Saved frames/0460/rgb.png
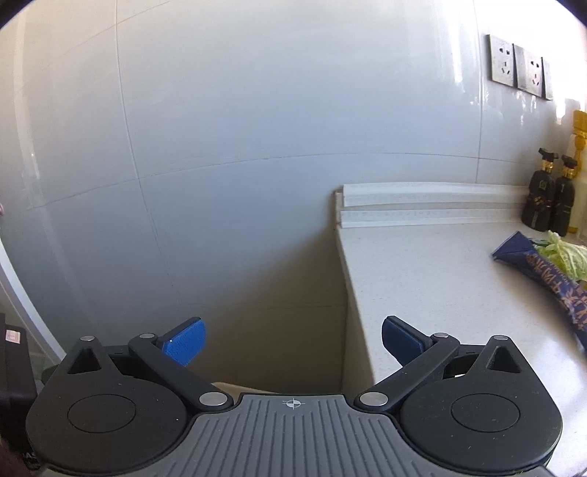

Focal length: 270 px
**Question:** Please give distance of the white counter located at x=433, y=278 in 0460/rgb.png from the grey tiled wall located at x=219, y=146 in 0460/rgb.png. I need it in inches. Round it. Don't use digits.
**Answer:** Thirteen inches.

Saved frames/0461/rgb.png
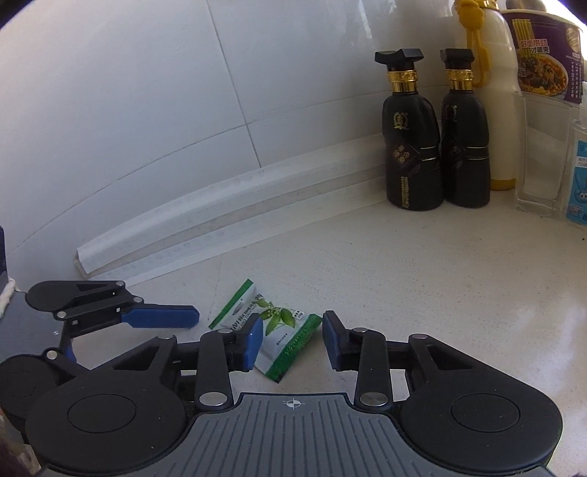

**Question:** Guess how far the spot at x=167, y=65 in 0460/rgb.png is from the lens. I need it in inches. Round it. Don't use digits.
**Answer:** Twelve inches.

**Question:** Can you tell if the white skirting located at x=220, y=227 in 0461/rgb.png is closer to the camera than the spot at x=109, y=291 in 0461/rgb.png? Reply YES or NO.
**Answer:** NO.

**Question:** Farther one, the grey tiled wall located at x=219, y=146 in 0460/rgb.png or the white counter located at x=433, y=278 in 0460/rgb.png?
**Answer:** The grey tiled wall.

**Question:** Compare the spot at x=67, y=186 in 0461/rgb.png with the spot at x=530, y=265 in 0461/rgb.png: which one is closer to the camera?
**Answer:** The spot at x=530, y=265 in 0461/rgb.png.

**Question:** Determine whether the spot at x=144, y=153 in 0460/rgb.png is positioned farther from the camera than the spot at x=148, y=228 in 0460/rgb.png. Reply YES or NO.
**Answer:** NO.

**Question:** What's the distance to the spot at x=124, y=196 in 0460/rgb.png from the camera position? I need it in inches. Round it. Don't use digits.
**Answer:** Sixteen inches.

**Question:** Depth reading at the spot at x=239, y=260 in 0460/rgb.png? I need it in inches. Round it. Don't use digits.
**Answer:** Eighteen inches.

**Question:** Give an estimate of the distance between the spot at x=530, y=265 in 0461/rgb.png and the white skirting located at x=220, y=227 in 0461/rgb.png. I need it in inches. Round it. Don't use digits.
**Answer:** Ten inches.

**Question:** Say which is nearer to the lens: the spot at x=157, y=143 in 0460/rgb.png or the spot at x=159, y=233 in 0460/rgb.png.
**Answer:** The spot at x=157, y=143 in 0460/rgb.png.

